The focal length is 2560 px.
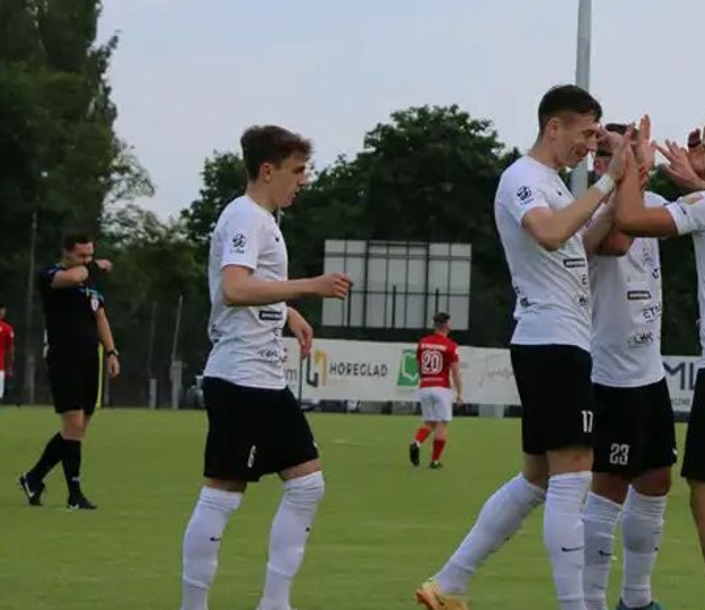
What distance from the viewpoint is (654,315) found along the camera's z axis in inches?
414

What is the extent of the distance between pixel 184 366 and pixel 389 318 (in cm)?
601

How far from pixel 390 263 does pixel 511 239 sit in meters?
60.2

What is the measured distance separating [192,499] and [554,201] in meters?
12.4

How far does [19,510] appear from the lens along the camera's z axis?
63.9ft

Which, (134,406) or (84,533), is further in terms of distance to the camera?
(134,406)

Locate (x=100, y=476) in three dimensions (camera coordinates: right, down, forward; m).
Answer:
(-2.48, 1.69, 25.40)

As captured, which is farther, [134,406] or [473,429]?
[134,406]

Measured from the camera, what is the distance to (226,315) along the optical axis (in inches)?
396

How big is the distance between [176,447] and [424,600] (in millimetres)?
23977

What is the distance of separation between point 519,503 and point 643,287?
1.12 metres

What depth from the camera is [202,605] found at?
9878mm

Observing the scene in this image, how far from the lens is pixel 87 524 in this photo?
17.9m

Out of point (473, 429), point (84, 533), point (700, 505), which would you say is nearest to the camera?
point (700, 505)

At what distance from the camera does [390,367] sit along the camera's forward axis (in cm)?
6358

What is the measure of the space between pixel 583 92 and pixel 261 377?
1.69 meters

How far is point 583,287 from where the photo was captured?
9.83m

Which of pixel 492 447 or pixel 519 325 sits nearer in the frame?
pixel 519 325

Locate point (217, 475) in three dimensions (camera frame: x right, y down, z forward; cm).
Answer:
(-52, 66, 993)

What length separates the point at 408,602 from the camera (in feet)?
39.1

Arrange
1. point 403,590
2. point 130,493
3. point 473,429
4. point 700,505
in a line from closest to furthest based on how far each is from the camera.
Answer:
point 700,505, point 403,590, point 130,493, point 473,429

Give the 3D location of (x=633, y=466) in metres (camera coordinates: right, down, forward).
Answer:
(1.15, 0.66, 10.47)

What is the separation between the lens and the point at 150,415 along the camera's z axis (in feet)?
172
